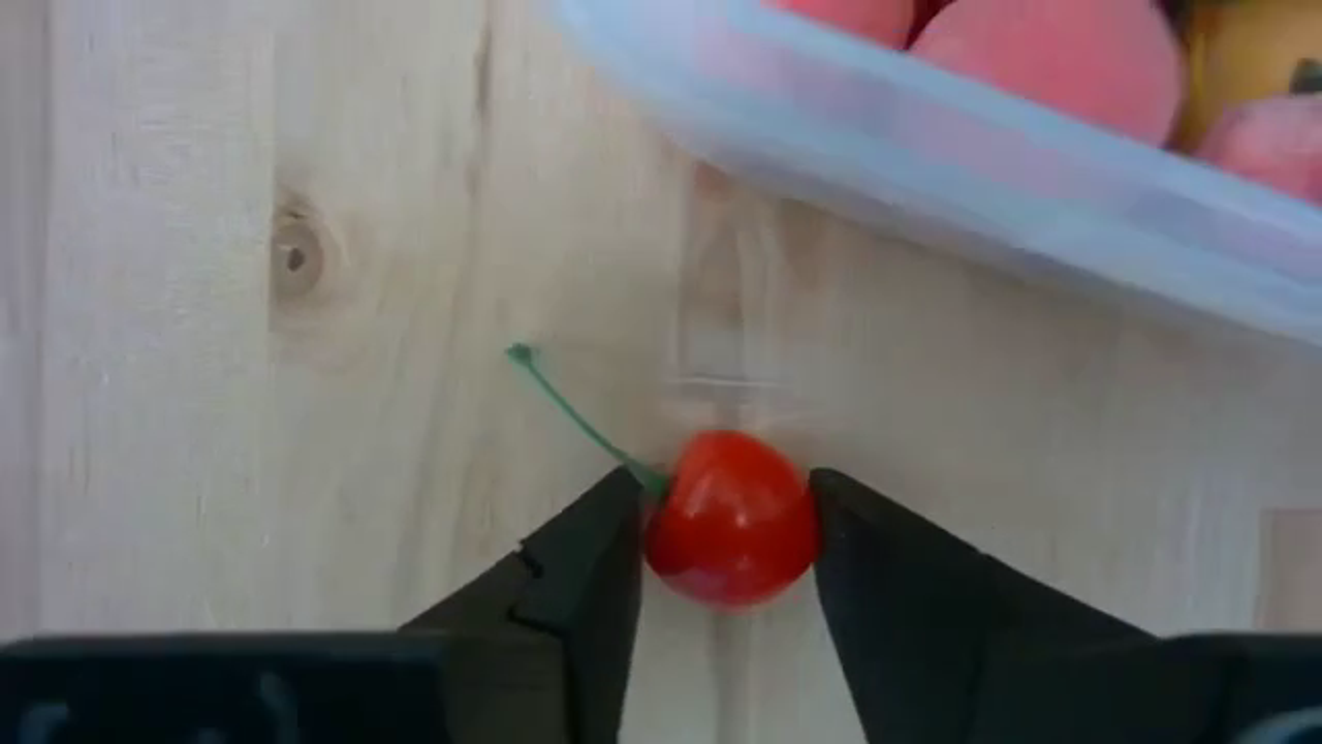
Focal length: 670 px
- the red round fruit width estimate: 24 mm
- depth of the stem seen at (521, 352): 110 mm
